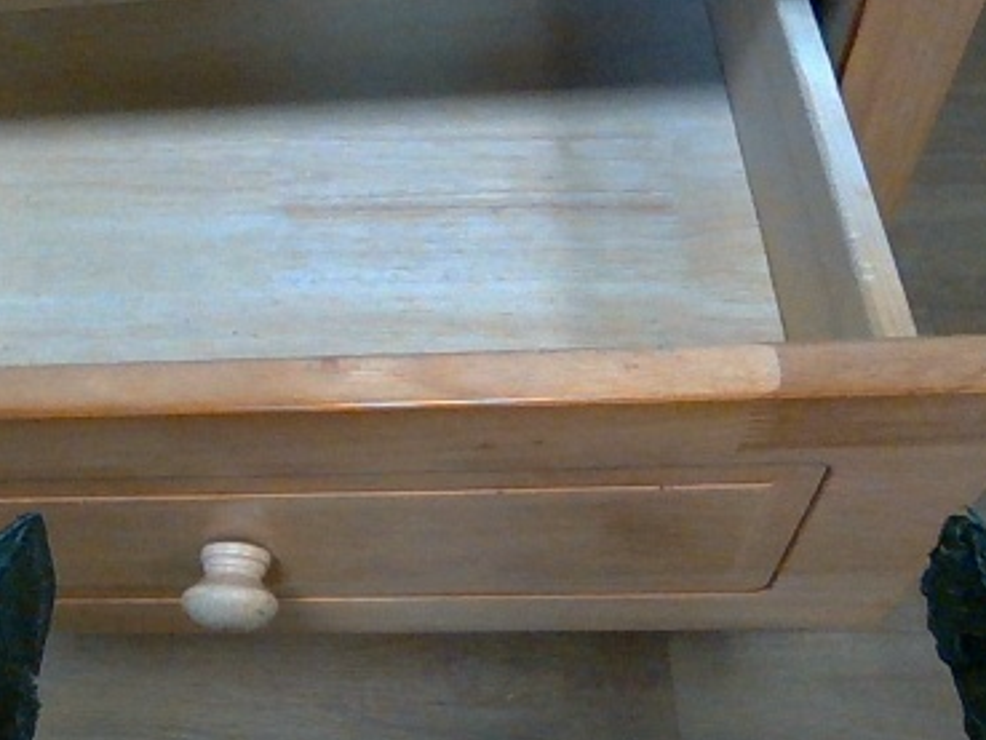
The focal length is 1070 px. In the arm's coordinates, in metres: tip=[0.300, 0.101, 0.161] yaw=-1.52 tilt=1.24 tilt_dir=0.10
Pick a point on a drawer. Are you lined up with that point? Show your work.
Drawer: at (332, 223)
Where the gripper would land, going straight down: below the picture
Gap right in the picture ≈ -0.052 m
Gap up in the picture ≈ 0.228 m
Picture right, in the arm's axes = (cos(yaw), sin(yaw)) = (cos(-1.52), sin(-1.52)) = (0.051, -0.999)
Picture up, in the arm's axes = (-sin(yaw), cos(yaw)) = (0.999, 0.051)
Move = gap right × picture right + gap up × picture up = -0.052 × (0.051, -0.999) + 0.228 × (0.999, 0.051) = (0.225, 0.064) m
New position = tip + move = (0.300, 0.101) + (0.225, 0.064) = (0.525, 0.165) m
Distance to move = √(0.225² + 0.064²) = 0.234 m
Lined up (within 0.02 m)? 0.234 ≥ 0.02, so no
